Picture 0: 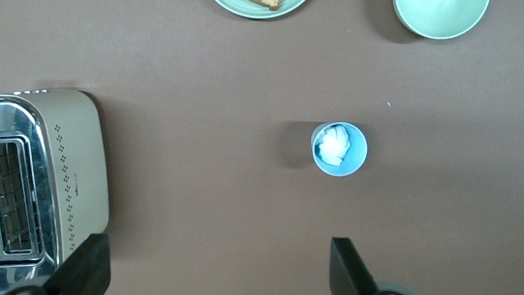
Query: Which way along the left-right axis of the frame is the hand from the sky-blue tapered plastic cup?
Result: left
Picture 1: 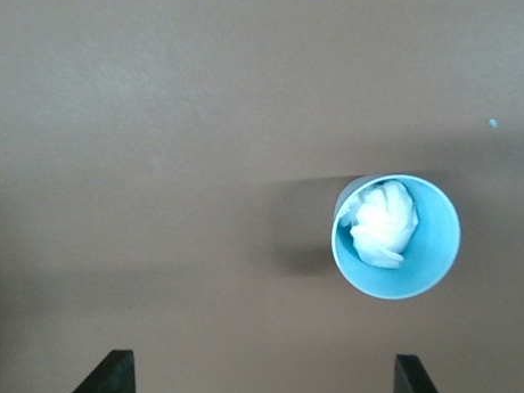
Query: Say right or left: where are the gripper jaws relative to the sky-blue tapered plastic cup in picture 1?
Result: left
